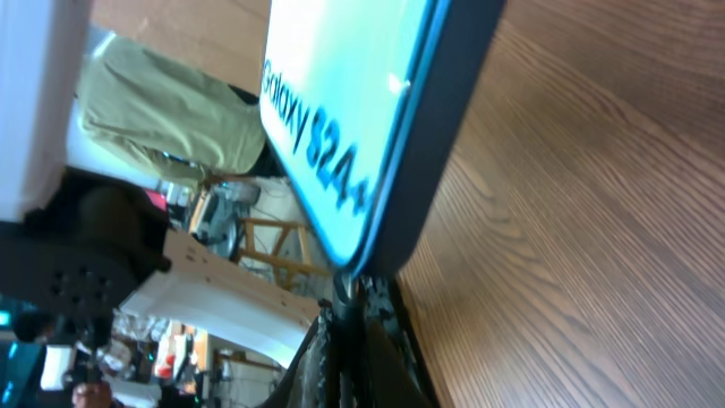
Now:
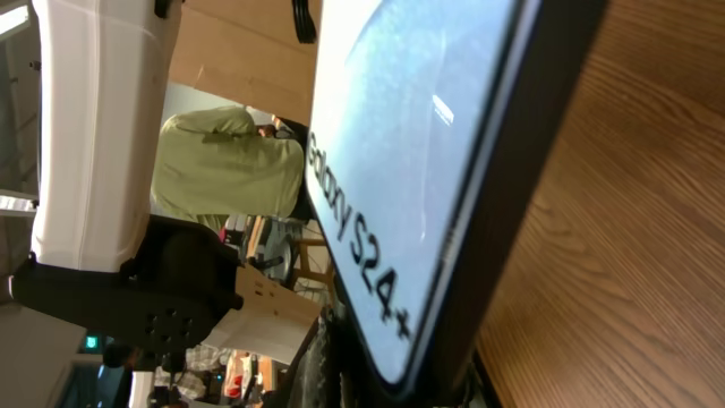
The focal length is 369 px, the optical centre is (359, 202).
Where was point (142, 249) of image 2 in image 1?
[53, 202]
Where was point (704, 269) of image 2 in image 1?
[621, 257]
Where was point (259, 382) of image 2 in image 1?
[194, 362]
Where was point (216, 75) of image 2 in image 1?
[163, 29]
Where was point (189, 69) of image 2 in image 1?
[130, 18]
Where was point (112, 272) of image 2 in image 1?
[15, 222]
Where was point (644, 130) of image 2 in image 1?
[583, 127]
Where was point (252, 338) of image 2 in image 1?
[181, 306]
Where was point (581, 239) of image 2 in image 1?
[519, 227]
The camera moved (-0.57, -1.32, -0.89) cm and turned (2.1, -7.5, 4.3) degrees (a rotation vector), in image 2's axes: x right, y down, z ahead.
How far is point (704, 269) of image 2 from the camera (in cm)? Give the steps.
Same point in image 1: (621, 257)
Lens distortion: small
Without the rotation = (621, 257) rotated by (-2.1, 7.5, -4.3) degrees = (708, 254)
Disparity in y = 254 - 269 = -15 px
Pixels from centre = 254 - 202 = 52 px
Depth = (focal length × move down - pixels from centre × move ahead) / disparity = (369 × (-1.32) - 52 × (-0.89)) / (-15) = (-487.08 - (-46.28)) / (-15) = -440.8 / (-15) = 29.4 cm
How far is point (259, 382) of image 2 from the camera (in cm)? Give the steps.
Same point in image 1: (194, 362)
Lens distortion: small
Without the rotation = (194, 362) rotated by (-2.1, 7.5, -4.3) degrees = (259, 380)
Disparity in y = 380 - 382 = -2 px, too small to triangulate
Estimated depth ≈ 147.0 cm
